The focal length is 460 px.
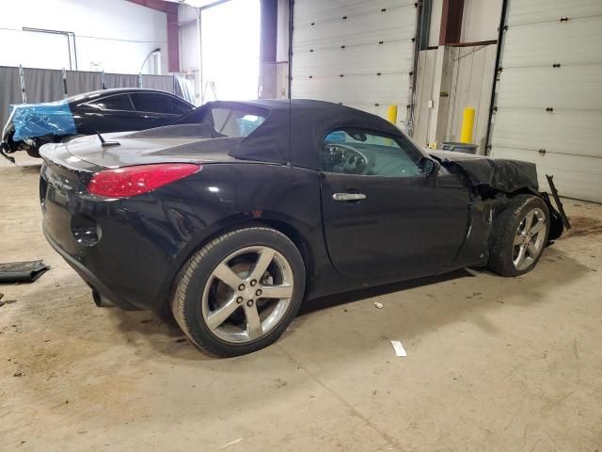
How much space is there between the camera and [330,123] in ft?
8.86

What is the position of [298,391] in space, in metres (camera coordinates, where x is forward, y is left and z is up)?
(2.19, 0.01, -0.79)

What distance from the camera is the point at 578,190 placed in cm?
788

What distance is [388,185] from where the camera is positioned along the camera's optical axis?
2799 mm

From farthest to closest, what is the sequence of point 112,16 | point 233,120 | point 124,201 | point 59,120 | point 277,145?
1. point 112,16
2. point 59,120
3. point 233,120
4. point 277,145
5. point 124,201

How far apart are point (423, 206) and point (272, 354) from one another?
1.34m

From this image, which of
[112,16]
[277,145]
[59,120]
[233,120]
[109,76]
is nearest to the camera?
[277,145]

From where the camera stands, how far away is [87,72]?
12.9 m

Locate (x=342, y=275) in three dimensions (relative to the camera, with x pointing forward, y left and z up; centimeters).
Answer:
(272, -25, -29)

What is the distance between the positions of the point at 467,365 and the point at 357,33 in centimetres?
1093

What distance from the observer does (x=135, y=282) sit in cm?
214

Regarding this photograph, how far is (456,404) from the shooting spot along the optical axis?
213 centimetres

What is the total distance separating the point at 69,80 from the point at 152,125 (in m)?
6.14

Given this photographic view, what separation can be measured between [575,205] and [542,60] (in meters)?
2.76

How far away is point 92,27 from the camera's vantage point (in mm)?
18891

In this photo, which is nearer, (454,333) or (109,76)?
(454,333)

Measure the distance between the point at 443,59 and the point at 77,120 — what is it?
24.2ft

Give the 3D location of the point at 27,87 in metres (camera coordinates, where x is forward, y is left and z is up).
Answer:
(12.24, 7.32, 3.72)

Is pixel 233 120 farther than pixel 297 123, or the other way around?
pixel 233 120

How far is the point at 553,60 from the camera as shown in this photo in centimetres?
803

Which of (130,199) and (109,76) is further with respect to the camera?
(109,76)

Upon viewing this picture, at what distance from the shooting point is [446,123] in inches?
411

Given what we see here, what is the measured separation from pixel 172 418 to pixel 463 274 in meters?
2.69
